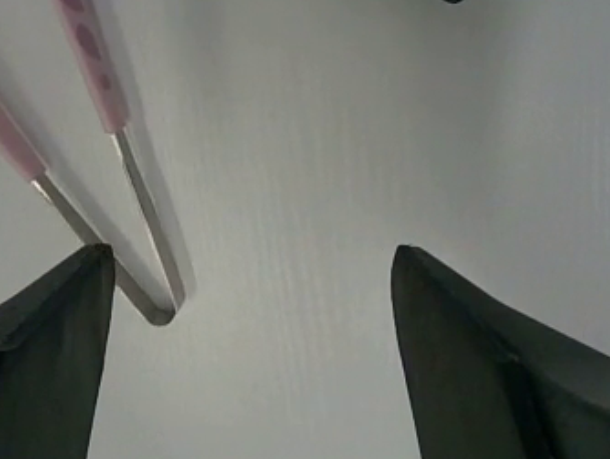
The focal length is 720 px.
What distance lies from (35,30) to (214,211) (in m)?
0.106

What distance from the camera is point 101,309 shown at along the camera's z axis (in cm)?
13.9

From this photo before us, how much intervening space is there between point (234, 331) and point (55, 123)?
0.388 ft

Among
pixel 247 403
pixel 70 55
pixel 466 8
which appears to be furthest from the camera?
pixel 247 403

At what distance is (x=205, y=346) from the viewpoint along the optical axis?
31.9 centimetres

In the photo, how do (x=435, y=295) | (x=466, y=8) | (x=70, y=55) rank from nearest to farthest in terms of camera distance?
(x=435, y=295) < (x=466, y=8) < (x=70, y=55)

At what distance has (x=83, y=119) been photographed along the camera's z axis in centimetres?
29.5

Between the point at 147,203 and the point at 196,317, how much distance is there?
54 mm

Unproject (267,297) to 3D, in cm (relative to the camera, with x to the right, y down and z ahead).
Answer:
(-1.6, 2.8, 30.8)

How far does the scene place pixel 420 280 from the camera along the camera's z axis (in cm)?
13.7

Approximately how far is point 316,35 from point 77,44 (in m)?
0.096

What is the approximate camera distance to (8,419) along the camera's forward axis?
3.47 inches

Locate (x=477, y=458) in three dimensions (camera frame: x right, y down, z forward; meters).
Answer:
(0.023, 0.030, 0.099)

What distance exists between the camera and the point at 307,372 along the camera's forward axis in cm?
31.5

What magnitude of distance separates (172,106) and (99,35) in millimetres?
42

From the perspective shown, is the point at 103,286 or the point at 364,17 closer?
the point at 103,286

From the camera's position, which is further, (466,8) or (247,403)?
(247,403)

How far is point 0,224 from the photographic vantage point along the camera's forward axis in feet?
1.033

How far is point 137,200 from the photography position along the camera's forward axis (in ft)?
0.982

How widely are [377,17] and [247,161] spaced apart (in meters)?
0.077

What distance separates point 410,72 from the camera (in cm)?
27.2

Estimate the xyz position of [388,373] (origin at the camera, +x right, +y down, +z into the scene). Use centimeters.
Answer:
(3.5, 6.0, 31.0)
